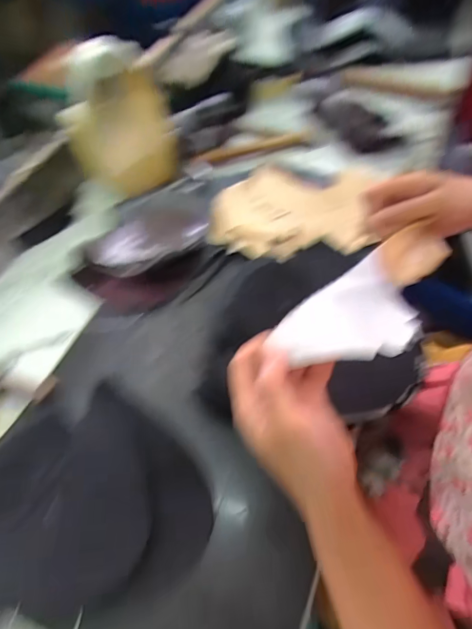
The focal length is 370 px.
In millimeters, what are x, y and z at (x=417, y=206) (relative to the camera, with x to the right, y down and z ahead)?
(168, -101, 345)

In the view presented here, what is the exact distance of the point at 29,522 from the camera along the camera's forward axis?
13.69 inches

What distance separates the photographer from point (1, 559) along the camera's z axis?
0.335m

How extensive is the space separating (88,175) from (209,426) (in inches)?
18.69

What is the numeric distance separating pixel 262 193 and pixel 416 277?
0.289m

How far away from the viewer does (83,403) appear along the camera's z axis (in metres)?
0.399

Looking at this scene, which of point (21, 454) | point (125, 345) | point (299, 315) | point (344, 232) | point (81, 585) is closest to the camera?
point (299, 315)

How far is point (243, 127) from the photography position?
69.0cm

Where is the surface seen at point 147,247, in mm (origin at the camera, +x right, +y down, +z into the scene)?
(-122, -91, 510)

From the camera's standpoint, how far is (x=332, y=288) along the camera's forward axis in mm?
272

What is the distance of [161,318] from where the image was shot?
470 mm

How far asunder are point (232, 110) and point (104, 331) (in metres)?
0.525

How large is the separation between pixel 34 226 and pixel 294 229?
39.0cm

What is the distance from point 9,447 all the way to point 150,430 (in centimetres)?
14.0

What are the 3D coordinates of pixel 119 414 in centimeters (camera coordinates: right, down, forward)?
(-12.4, 10.7, 39.7)

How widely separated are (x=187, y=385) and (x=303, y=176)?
0.396m

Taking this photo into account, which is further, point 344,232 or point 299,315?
point 344,232

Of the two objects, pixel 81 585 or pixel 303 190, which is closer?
pixel 81 585

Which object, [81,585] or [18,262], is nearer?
[81,585]

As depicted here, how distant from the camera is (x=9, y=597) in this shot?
0.323 metres

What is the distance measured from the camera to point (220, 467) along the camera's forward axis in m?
0.369

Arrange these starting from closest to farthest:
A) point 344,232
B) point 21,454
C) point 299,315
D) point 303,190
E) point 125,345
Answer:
point 299,315 → point 21,454 → point 125,345 → point 344,232 → point 303,190

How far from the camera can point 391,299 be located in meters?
0.281
